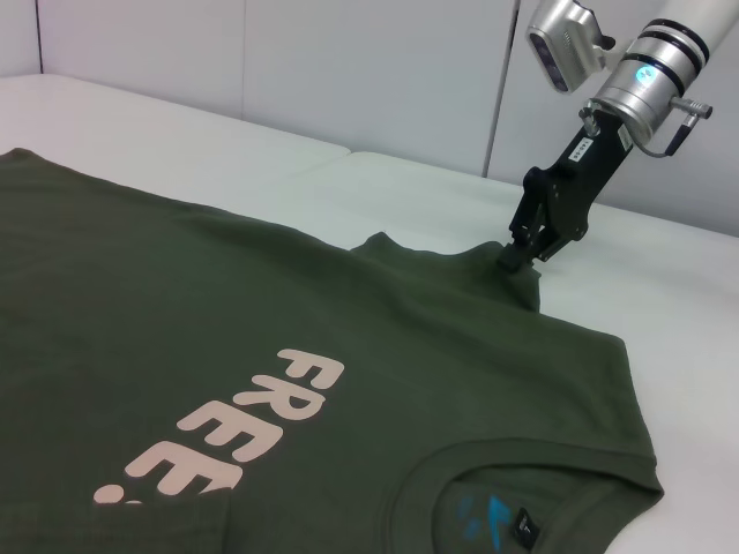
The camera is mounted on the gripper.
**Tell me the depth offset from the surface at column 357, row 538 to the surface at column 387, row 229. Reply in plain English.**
The surface at column 387, row 229 sits deeper in the scene than the surface at column 357, row 538, by 14.2 in.

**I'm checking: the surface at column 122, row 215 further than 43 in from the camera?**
No.

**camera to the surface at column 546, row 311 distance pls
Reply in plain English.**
Looking through the camera, the surface at column 546, row 311 is about 22.0 in away.

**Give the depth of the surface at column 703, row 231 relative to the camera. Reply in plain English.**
Measured from the camera, the surface at column 703, row 231 is 30.6 in away.

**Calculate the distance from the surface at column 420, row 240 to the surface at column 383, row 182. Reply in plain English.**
Straight-line distance, the surface at column 420, row 240 to the surface at column 383, row 182: 6.7 in.

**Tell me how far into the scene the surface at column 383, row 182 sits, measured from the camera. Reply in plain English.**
The range from the camera to the surface at column 383, row 182 is 32.0 in.

